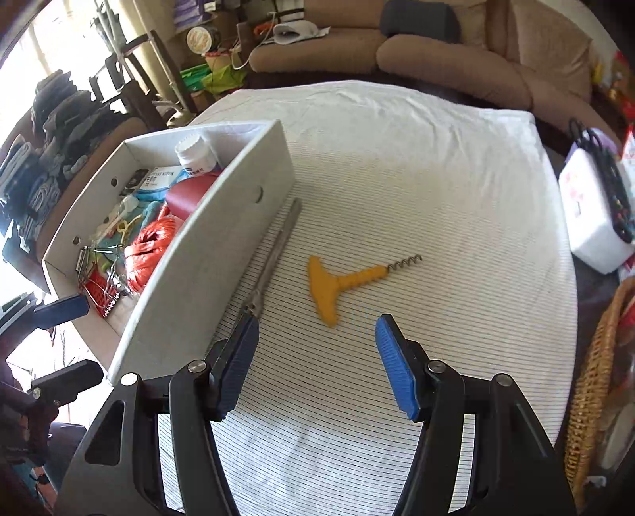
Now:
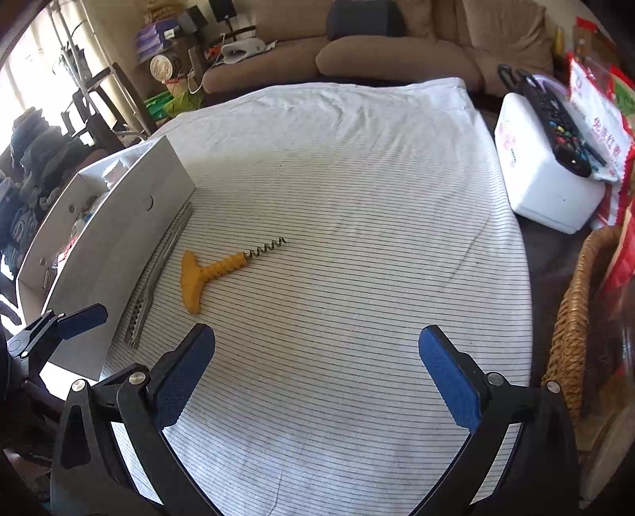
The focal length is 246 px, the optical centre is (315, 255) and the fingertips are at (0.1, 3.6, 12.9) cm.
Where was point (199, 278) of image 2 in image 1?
[335, 288]
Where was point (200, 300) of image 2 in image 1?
[335, 310]
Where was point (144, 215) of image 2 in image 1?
[253, 207]
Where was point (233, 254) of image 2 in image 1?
[369, 265]
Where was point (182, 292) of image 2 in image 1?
[312, 301]
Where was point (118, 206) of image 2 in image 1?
[232, 193]
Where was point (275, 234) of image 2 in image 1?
[406, 249]
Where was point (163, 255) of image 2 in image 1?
[275, 255]
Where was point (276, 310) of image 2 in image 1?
[416, 323]
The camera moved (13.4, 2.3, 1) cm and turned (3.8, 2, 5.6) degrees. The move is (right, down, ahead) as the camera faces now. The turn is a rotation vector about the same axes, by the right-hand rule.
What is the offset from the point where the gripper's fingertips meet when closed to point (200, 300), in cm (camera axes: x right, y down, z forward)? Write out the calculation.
Same point in image 1: (335, 310)
Lens distortion: too large to triangulate
Depth ≈ 22.9 cm
Right of the camera ≈ -11.8 cm
Down from the camera ≈ 4.6 cm
Offset = (right, down, depth) - fingertips = (-11.8, 4.6, 22.9) - (0.1, 3.6, 12.9) = (-11.9, 1.0, 10.0) cm
Would closing now pinch that exact spot? no
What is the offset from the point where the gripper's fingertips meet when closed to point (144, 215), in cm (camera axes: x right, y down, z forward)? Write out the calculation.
Same point in image 1: (253, 207)
Lens distortion: too large to triangulate
Depth ≈ 25.1 cm
Right of the camera ≈ -21.5 cm
Down from the camera ≈ -5.0 cm
Offset = (right, down, depth) - fingertips = (-21.5, -5.0, 25.1) - (0.1, 3.6, 12.9) = (-21.6, -8.6, 12.2) cm
Would closing now pinch that exact spot? no
